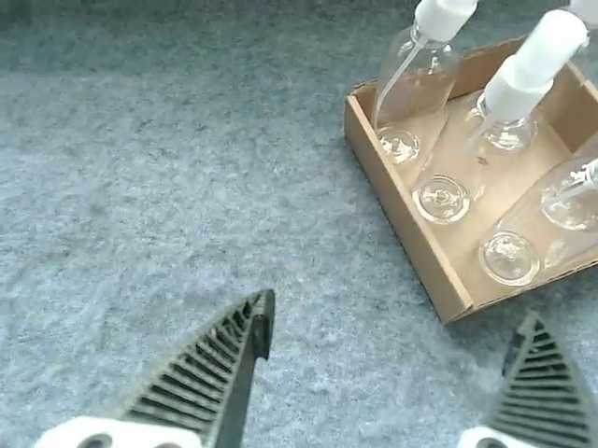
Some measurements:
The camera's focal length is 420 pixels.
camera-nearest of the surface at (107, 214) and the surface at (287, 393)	the surface at (287, 393)
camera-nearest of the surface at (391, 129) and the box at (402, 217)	the box at (402, 217)
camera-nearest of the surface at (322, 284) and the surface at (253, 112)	the surface at (322, 284)
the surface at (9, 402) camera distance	9.3 inches
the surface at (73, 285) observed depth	10.5 inches
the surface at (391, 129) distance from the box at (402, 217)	2.9 inches
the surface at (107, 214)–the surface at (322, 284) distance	6.0 inches
